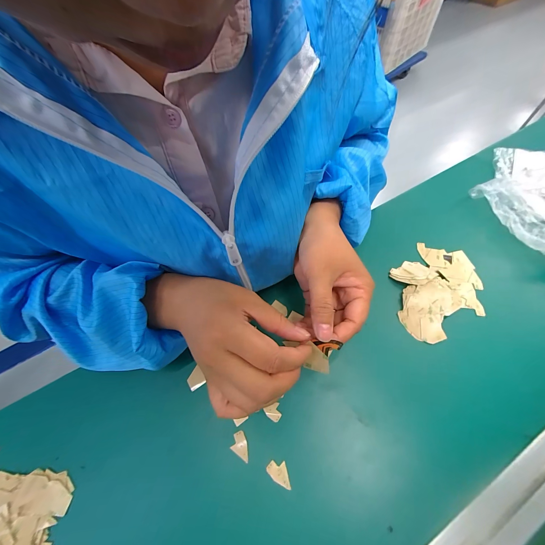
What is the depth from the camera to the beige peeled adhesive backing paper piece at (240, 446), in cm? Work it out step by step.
Edges: (242, 430), (243, 461)
Actual span across the view ≈ 3.0 cm
Span in the image = √((243 − 242)² + (461 − 430)²) = 31 px
Focal length ≈ 250 px
Distance from the camera = focal length × actual span / span in the image = 250 × 3.0 / 31 = 24.2 cm
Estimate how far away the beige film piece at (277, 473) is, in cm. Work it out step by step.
Edges: (282, 461), (289, 490)
Actual span across the view ≈ 2.7 cm
Span in the image = √((289 − 282)² + (490 − 461)²) = 30 px
Distance from the camera = focal length × actual span / span in the image = 250 × 2.7 / 30 = 22.5 cm
